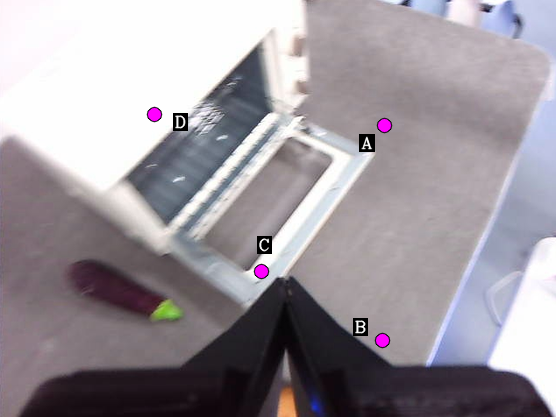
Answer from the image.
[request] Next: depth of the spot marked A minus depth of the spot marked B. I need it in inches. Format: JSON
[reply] {"value_in": 6.2}
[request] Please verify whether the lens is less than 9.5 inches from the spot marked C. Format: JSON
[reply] {"value": false}
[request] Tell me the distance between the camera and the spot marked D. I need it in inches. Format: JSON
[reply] {"value_in": 17.5}
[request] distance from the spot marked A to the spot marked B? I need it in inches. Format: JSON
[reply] {"value_in": 13.7}
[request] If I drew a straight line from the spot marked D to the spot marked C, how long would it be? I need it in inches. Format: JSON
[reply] {"value_in": 9.1}
